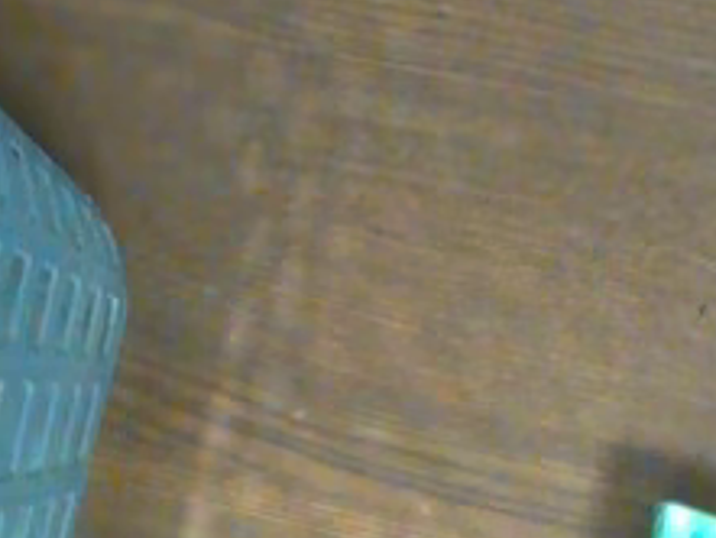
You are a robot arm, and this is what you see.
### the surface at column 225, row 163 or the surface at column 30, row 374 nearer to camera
surface at column 30, row 374

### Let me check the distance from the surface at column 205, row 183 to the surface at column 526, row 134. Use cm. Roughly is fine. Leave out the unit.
13

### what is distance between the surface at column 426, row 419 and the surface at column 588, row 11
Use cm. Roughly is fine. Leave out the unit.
18

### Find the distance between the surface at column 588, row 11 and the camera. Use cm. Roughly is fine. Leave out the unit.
43

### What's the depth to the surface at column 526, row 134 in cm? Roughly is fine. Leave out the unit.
42

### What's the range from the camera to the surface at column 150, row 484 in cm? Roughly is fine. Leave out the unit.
42

